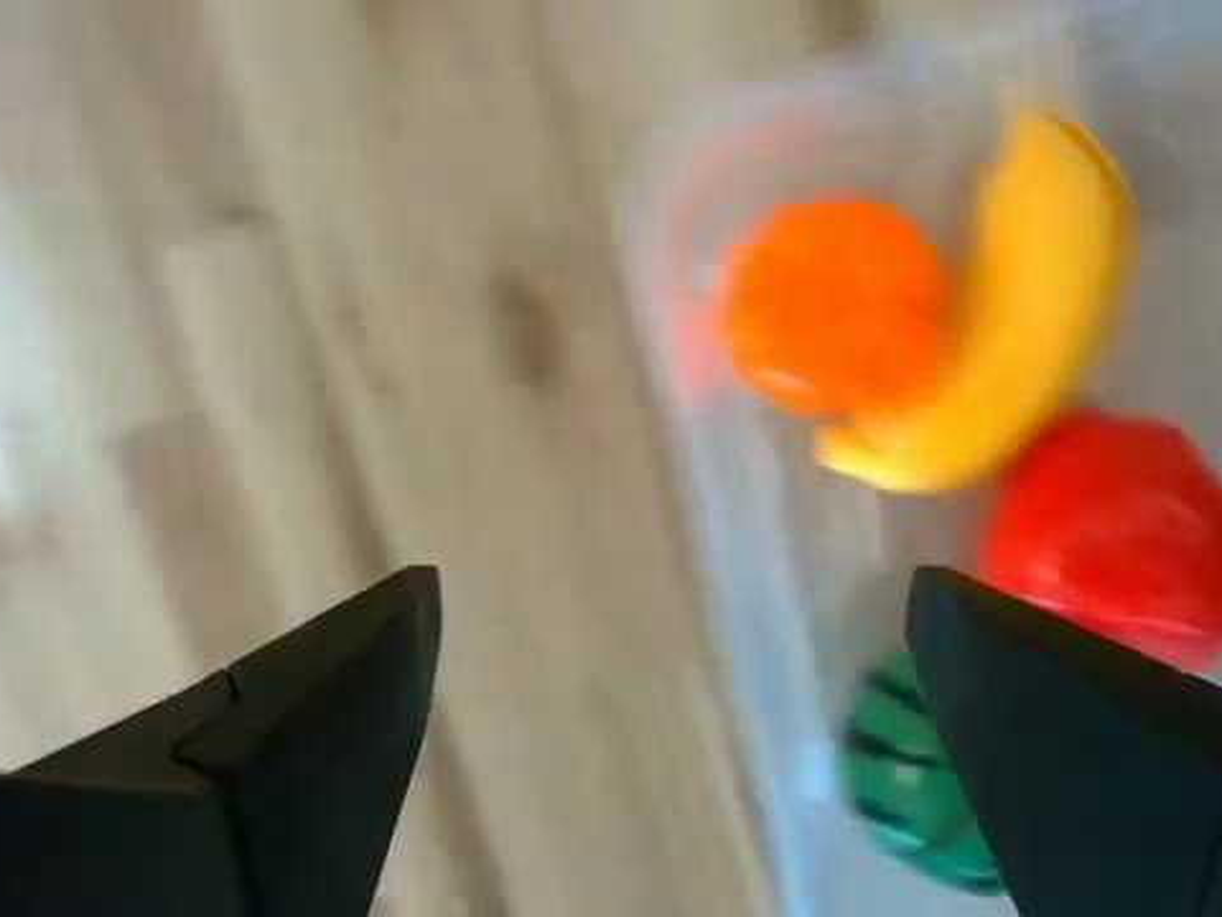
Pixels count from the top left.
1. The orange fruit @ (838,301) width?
5.2 centimeters.
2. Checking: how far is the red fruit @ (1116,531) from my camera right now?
17.8 centimeters.
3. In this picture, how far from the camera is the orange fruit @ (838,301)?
18.8 centimeters.
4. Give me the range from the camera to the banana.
17.8 centimeters.
